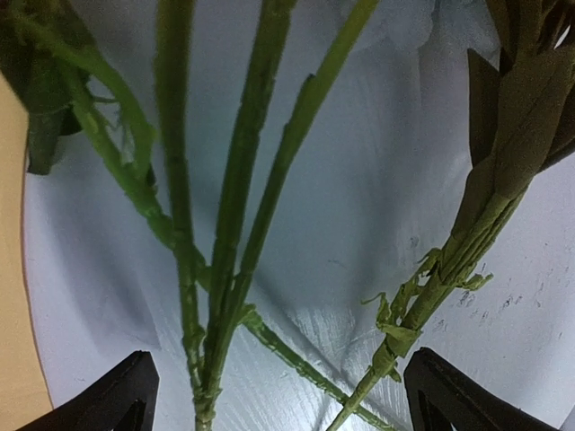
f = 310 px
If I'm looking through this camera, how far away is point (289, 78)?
0.076 m
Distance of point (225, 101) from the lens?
0.077 m
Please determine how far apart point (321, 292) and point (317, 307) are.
0.006 m
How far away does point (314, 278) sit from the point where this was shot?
0.095 m
